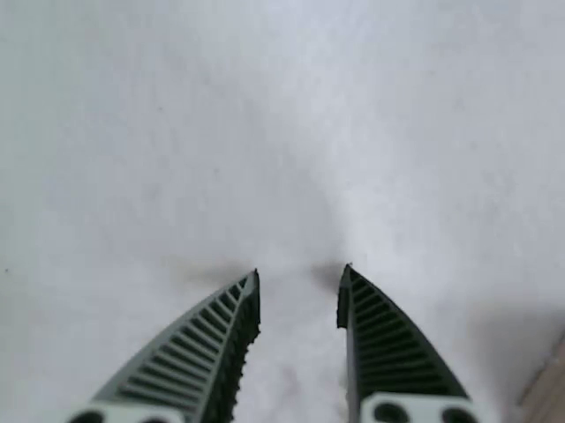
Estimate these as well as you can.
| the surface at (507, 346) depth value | 13.6 centimeters |
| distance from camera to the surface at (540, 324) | 13.5 centimeters |
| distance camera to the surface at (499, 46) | 11.9 centimeters |
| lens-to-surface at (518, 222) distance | 12.8 centimeters |
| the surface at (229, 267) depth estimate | 12.9 centimeters |
